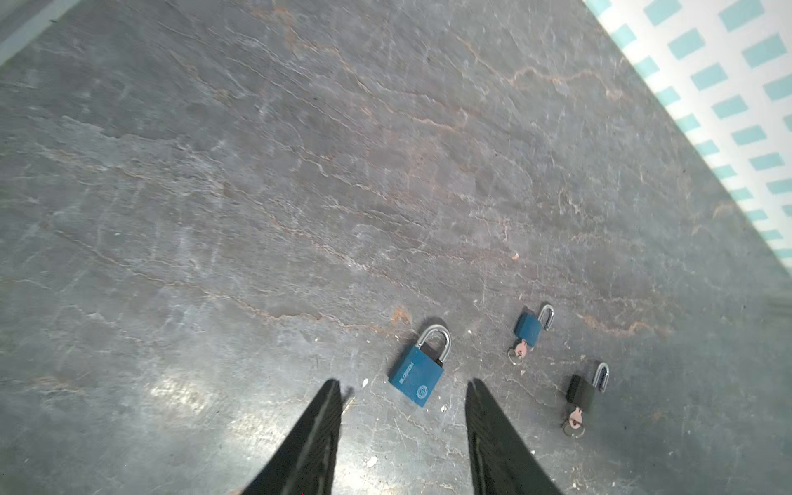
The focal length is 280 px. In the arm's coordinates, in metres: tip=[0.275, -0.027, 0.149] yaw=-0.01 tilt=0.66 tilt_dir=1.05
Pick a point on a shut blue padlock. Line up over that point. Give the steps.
Shut blue padlock: at (417, 372)
Going straight down, the gripper lands at: (335, 322)
Error right in the image ≈ 0.067 m
Error up in the image ≈ -0.040 m
Image right, in the arm's axes = (cos(yaw), sin(yaw)) = (cos(-0.01), sin(-0.01)) = (1.000, -0.010)
Image up, in the arm's axes = (-sin(yaw), cos(yaw)) = (0.010, 1.000)
Move = error right × image right + error up × image up = 0.067 × (1.000, -0.010) + (-0.040) × (0.010, 1.000) = (0.067, -0.041) m
Goal = tip + move = (0.275, -0.027) + (0.067, -0.041) = (0.342, -0.068) m
Distance to move = √(0.067² + (-0.041)²) = 0.079 m
Already lined up (within 0.02 m)? 0.079 ≥ 0.02, so no
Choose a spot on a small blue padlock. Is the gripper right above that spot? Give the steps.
Small blue padlock: at (531, 328)
Going straight down, the gripper lands at: (335, 322)
Error right in the image ≈ 0.196 m
Error up in the image ≈ -0.016 m
Image right, in the arm's axes = (cos(yaw), sin(yaw)) = (cos(-0.01), sin(-0.01)) = (1.000, -0.010)
Image up, in the arm's axes = (-sin(yaw), cos(yaw)) = (0.010, 1.000)
Move = error right × image right + error up × image up = 0.196 × (1.000, -0.010) + (-0.016) × (0.010, 1.000) = (0.196, -0.018) m
Goal = tip + move = (0.275, -0.027) + (0.196, -0.018) = (0.471, -0.045) m
Distance to move = √(0.196² + (-0.018)²) = 0.197 m
Lined up (within 0.02 m)? 0.197 ≥ 0.02, so no
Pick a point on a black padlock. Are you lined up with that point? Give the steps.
Black padlock: at (582, 392)
Going straight down, the gripper lands at: (335, 322)
Error right in the image ≈ 0.267 m
Error up in the image ≈ -0.086 m
Image right, in the arm's axes = (cos(yaw), sin(yaw)) = (cos(-0.01), sin(-0.01)) = (1.000, -0.010)
Image up, in the arm's axes = (-sin(yaw), cos(yaw)) = (0.010, 1.000)
Move = error right × image right + error up × image up = 0.267 × (1.000, -0.010) + (-0.086) × (0.010, 1.000) = (0.266, -0.089) m
Goal = tip + move = (0.275, -0.027) + (0.266, -0.089) = (0.541, -0.116) m
Distance to move = √(0.266² + (-0.089)²) = 0.280 m
Lined up (within 0.02 m)? 0.280 ≥ 0.02, so no
